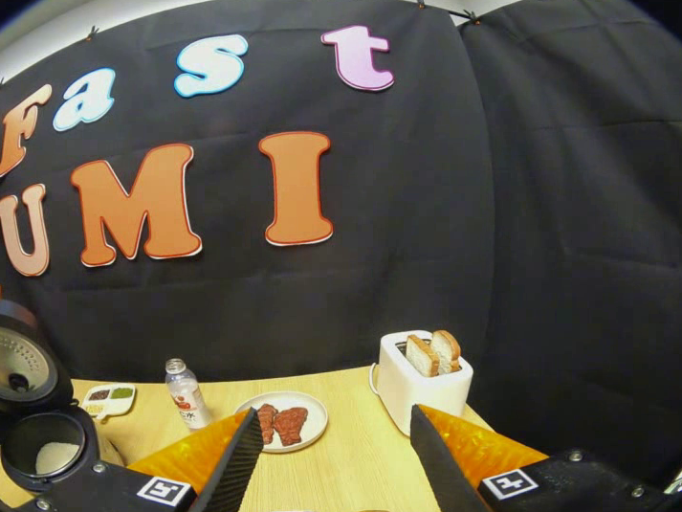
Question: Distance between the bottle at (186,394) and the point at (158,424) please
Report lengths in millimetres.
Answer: About 185 millimetres.

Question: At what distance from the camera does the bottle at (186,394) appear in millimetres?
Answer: About 468 millimetres.

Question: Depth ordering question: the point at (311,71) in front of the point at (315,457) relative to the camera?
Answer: Nope.

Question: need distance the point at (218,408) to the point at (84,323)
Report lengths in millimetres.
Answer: About 505 millimetres.

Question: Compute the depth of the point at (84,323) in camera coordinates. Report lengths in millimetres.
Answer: About 637 millimetres.

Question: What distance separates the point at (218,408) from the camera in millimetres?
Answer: About 586 millimetres.

